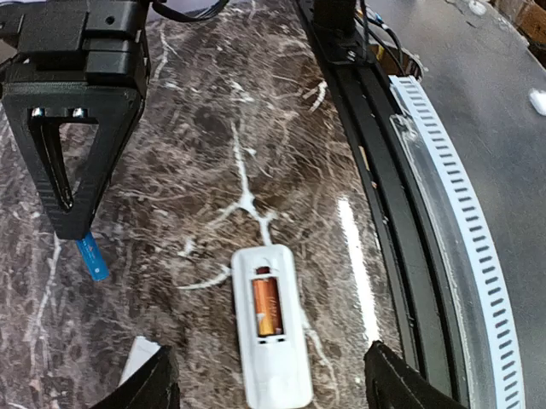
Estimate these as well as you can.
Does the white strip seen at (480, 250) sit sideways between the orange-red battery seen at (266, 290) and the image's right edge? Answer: Yes
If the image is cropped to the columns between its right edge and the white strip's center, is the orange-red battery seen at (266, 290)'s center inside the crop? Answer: No
